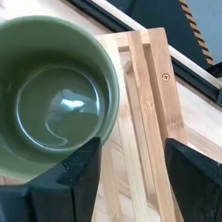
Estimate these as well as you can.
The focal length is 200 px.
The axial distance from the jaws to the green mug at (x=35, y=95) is 0.064m.
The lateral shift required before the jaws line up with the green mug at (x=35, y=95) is 0.078m to the left.
